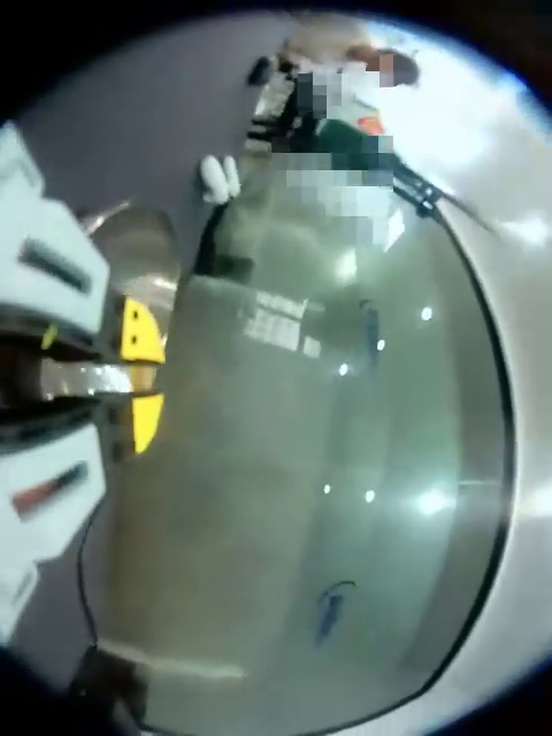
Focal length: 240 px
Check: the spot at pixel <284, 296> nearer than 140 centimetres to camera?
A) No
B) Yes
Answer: B
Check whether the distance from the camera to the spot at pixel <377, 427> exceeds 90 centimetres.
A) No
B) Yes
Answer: A
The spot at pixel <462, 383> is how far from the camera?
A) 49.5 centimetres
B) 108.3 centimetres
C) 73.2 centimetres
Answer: C
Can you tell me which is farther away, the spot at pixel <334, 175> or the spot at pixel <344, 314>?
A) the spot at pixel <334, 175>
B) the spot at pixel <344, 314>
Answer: A
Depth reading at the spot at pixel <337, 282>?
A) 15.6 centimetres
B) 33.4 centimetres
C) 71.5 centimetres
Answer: C
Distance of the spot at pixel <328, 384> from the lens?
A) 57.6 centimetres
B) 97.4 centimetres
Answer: A
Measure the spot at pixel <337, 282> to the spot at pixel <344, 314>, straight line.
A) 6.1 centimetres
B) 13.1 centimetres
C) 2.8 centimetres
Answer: B
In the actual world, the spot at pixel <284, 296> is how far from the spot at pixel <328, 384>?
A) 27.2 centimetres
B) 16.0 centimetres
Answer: A
